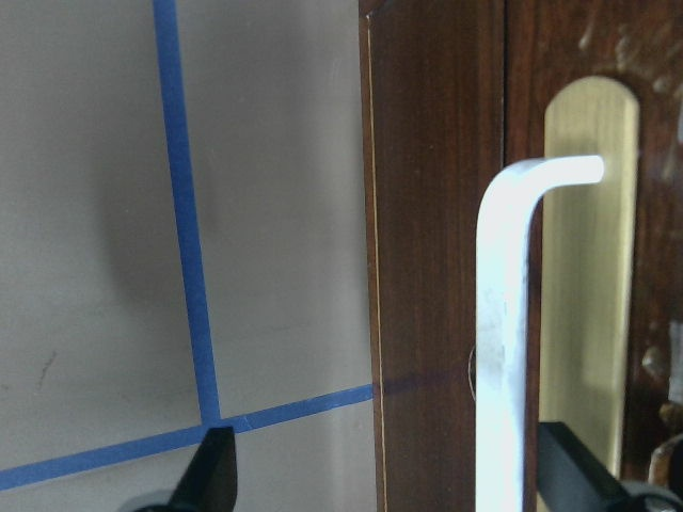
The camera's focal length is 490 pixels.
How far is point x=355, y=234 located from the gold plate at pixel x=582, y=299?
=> Close to 154 mm.
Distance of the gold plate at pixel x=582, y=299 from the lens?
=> 141 mm from the camera.
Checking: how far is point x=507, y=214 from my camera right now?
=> Its depth is about 125 mm.
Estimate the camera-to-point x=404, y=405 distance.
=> It's roughly 261 mm from the lens.
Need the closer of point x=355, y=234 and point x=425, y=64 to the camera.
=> That would be point x=425, y=64.
